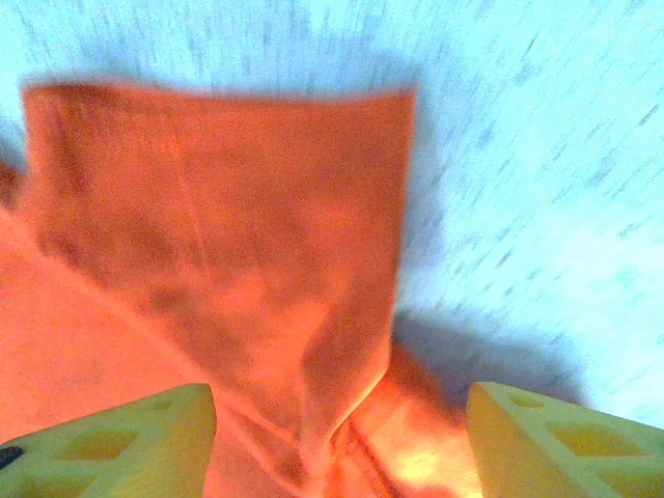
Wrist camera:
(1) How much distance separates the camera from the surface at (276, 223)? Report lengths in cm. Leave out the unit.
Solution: 16.0
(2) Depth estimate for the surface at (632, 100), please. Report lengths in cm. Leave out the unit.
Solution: 14.0
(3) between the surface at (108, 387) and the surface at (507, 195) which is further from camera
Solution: surface at (108, 387)
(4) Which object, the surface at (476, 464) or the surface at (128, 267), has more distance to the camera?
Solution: surface at (128, 267)
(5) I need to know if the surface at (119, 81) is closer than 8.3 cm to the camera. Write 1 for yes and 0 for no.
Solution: 0
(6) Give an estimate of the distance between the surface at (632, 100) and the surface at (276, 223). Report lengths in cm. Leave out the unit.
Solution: 13.4
